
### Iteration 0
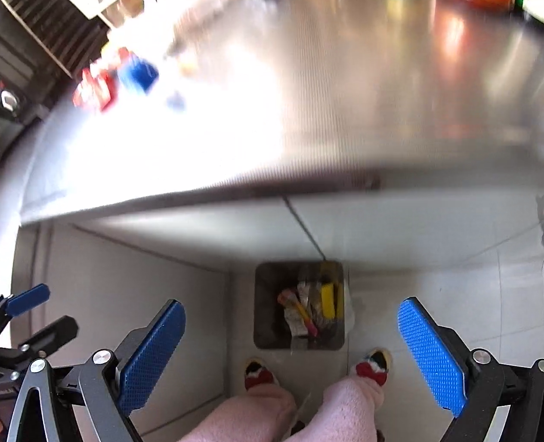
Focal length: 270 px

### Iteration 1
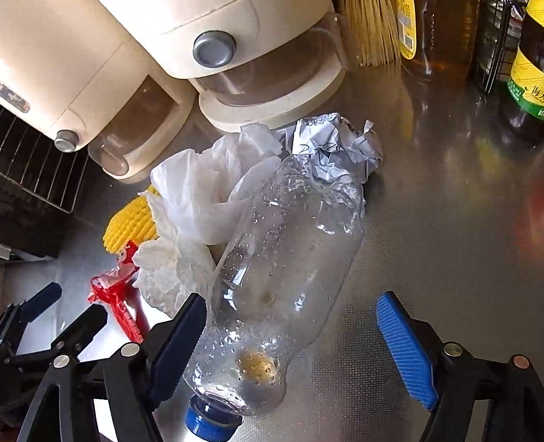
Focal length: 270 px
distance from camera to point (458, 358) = 2.3in.
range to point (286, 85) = 7.7in.
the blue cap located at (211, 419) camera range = 4.1in.
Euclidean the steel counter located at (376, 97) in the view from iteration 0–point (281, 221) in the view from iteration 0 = 7.7in.
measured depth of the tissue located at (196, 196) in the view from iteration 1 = 5.5in.
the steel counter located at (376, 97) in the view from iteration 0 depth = 5.1in.
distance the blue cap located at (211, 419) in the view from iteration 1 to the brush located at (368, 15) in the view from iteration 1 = 11.5in.
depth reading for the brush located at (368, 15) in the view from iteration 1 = 6.1in.
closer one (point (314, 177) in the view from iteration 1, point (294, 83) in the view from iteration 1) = Point (314, 177) in the view from iteration 1.
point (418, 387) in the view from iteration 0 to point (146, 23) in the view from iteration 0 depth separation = 18.4in.
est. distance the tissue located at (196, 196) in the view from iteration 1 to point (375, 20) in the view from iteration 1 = 7.6in.
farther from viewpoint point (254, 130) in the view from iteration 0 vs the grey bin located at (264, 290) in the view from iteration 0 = The grey bin located at (264, 290) in the view from iteration 0.
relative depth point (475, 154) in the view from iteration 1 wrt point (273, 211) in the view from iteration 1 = 1.0in.
